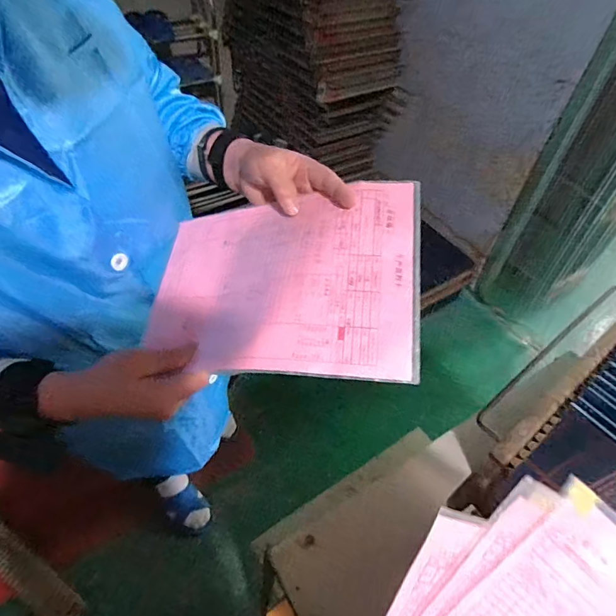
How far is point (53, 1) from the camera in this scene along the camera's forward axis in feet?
1.264

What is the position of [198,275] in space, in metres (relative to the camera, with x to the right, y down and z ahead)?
(-0.126, -0.037, 0.493)

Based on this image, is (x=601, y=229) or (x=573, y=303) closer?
(x=601, y=229)

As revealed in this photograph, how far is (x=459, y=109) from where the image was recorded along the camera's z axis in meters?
1.625

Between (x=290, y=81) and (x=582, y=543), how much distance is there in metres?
1.779

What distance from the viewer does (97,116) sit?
0.422 meters

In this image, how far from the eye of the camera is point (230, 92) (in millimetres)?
2083

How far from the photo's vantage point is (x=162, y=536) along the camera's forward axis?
1.199 metres

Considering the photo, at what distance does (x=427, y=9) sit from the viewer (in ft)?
5.017

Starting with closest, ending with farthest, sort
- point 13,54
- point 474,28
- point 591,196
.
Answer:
point 13,54, point 591,196, point 474,28

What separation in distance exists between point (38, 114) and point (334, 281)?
0.983ft

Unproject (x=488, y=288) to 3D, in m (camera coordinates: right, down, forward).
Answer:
(0.740, -0.081, 1.751)

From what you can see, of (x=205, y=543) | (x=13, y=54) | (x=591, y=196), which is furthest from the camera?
(x=591, y=196)

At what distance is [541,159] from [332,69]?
2.650ft

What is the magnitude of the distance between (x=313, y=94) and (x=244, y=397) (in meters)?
1.143

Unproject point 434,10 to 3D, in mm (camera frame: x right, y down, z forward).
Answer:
(450, -1055, 1515)

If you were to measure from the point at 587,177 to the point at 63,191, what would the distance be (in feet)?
4.666

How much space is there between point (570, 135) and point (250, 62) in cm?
131.4

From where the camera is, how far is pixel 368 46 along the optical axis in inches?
63.41

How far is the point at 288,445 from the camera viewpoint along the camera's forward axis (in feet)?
4.360

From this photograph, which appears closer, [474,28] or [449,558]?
[449,558]

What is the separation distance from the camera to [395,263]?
41.2 cm

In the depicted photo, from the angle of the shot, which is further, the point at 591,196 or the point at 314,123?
the point at 314,123
